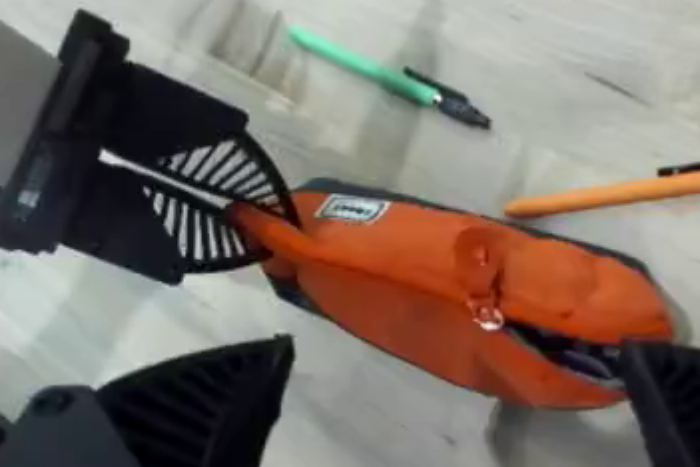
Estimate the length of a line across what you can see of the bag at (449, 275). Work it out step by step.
Real span: about 8.2 cm
Edge pixels: (424, 368), (466, 214)
Span in pixels = sqrt((466 - 424)^2 + (368 - 214)^2) = 160 px
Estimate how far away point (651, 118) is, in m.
0.383
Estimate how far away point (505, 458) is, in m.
0.392
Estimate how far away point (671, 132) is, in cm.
37.9
